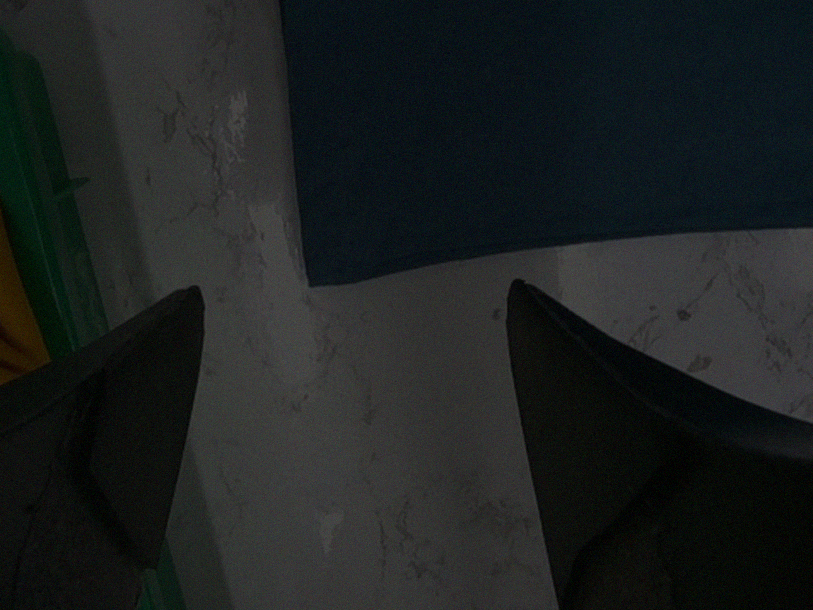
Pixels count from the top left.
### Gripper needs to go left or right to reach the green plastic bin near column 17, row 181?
left

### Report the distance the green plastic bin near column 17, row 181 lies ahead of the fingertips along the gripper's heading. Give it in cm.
5.1 cm

